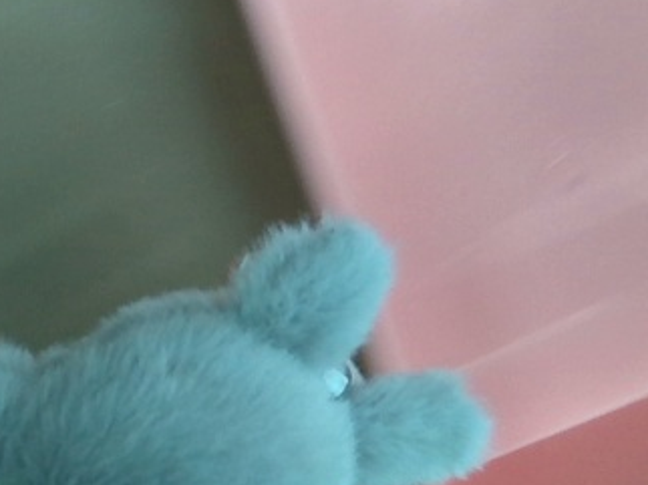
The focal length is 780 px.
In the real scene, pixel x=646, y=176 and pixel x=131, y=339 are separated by 32.3 cm, point to point.
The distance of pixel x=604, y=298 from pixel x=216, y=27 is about 23.2 cm.
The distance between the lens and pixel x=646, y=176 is 38.5 cm.
